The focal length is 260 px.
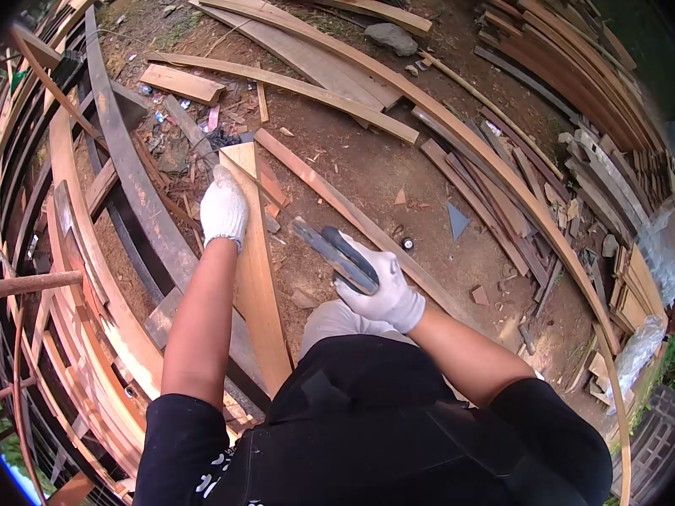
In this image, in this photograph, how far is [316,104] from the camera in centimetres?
129.7

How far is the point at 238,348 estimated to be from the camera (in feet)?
1.875

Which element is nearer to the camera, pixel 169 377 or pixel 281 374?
pixel 169 377

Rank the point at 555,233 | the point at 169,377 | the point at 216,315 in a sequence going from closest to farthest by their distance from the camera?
the point at 169,377
the point at 216,315
the point at 555,233

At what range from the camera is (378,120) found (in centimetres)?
116.6

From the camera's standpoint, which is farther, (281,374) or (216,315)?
(281,374)

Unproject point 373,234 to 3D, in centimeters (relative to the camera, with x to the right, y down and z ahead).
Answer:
(17.3, -8.6, 122.6)

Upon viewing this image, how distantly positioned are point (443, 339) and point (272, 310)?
30.1 cm

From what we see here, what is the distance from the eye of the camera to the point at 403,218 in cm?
130.0

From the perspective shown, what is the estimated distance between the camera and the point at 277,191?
4.217ft

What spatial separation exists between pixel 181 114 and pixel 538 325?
2.733 meters

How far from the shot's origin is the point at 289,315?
1340mm

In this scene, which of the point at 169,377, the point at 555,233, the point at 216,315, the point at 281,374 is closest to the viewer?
the point at 169,377

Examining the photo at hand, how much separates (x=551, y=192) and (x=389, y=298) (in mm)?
1732

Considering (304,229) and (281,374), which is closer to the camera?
(304,229)

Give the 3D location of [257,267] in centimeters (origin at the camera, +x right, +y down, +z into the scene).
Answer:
(-14.2, 2.7, 44.4)

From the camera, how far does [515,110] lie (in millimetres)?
1273

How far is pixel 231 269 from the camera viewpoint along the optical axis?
363 millimetres

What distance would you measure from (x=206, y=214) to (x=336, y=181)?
97.1 cm

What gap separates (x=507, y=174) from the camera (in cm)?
113.8

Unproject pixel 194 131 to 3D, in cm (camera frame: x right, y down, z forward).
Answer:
(-87.2, -73.2, 126.9)

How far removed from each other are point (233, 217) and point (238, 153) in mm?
120

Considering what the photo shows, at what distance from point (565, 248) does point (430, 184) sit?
97.3cm
